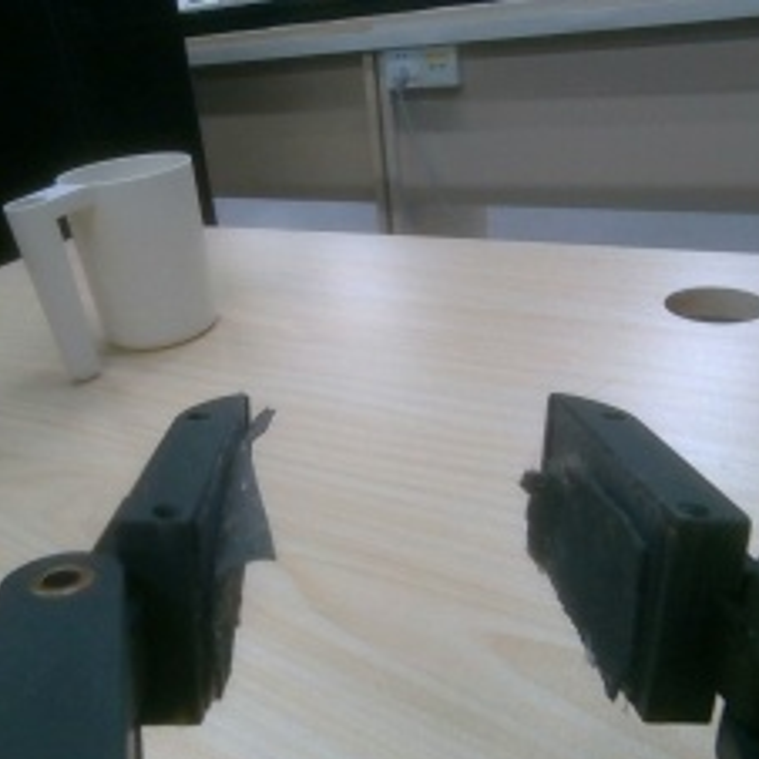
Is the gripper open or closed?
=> It's open.
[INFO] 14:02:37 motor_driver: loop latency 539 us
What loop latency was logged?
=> 539 us
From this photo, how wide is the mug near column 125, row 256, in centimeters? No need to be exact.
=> 10 centimetres
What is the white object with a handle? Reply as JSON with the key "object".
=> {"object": "mug"}
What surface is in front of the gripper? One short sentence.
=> It is a light wood-grain tabletop.
